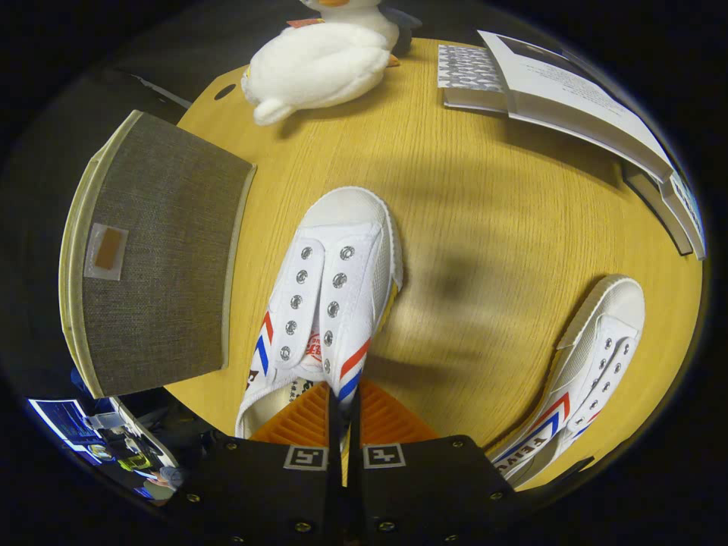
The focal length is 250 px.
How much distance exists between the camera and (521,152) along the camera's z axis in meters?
0.173

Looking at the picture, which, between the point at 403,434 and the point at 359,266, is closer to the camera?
the point at 403,434

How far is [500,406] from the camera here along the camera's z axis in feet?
0.513

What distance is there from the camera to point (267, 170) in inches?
9.71

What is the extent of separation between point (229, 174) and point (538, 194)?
296 millimetres

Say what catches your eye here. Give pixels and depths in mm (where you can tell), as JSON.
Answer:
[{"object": "round wooden table", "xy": [474, 227], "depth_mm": 182}, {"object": "grey fabric storage box", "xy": [155, 258], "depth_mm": 147}, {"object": "white plush duck", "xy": [322, 64]}, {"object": "white canvas shoe", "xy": [331, 296], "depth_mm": 134}, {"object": "monitor", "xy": [72, 428]}]

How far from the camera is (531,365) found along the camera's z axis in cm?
15.5

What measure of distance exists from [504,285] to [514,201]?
8.2 cm

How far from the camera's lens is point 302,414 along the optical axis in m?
0.092

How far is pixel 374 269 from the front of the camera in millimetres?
131

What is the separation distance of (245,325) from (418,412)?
192 mm

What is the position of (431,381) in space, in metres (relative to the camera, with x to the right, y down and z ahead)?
(0.055, 0.098, 0.177)

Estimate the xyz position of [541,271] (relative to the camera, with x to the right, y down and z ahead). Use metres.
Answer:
(0.143, -0.003, 0.162)

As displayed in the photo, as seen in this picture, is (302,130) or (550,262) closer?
(550,262)

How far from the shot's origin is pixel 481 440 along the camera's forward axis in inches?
6.04

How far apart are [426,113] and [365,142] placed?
79 mm

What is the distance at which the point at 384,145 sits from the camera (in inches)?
8.28

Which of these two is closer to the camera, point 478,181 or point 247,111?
point 478,181
